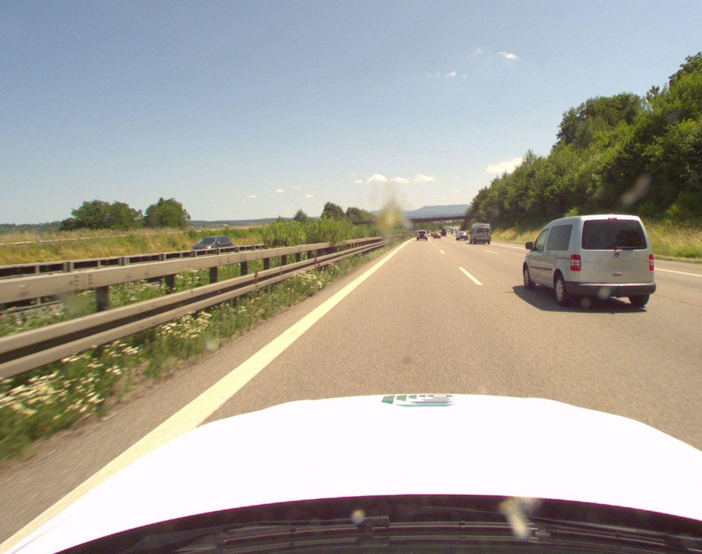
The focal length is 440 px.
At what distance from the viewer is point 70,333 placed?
451cm

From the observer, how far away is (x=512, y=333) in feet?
20.4

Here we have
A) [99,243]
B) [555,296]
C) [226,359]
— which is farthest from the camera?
[99,243]

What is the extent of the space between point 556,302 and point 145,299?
7.38m

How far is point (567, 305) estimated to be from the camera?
8.41m

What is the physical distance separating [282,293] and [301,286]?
108 centimetres

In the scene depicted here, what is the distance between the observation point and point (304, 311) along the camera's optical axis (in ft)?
27.9

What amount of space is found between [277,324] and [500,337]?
353cm

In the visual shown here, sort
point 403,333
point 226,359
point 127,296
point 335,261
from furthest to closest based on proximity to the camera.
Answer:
1. point 335,261
2. point 127,296
3. point 403,333
4. point 226,359

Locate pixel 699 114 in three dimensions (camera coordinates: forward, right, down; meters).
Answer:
(30.14, 27.53, -12.54)

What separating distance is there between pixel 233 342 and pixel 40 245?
35.3m

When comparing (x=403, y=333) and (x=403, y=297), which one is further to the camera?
(x=403, y=297)

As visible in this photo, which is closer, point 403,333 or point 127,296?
point 403,333

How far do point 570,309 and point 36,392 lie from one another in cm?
781

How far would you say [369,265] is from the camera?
19965 millimetres

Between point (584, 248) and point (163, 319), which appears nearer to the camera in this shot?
point (163, 319)

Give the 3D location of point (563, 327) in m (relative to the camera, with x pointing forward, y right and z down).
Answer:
(6.51, 3.31, 0.78)

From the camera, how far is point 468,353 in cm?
525

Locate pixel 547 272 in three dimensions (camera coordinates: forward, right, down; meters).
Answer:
(9.32, 4.41, -0.09)

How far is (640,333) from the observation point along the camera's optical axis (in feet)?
19.6

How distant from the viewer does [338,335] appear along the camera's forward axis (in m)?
6.61

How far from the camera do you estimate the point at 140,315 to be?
5.49 m

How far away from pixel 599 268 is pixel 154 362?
246 inches
